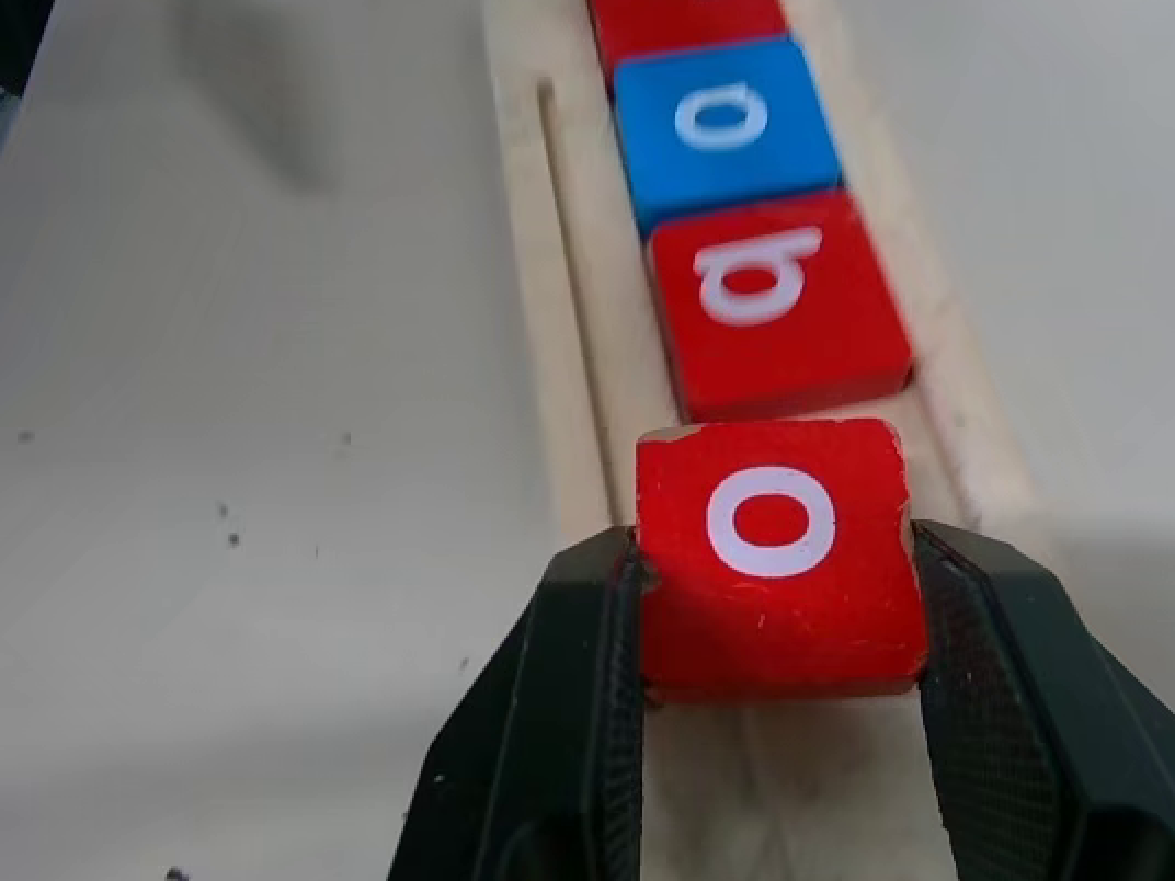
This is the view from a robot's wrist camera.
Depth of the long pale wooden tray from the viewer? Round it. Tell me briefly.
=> About 9 cm.
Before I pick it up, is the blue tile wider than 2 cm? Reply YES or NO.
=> YES
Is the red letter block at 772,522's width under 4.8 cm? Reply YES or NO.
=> YES
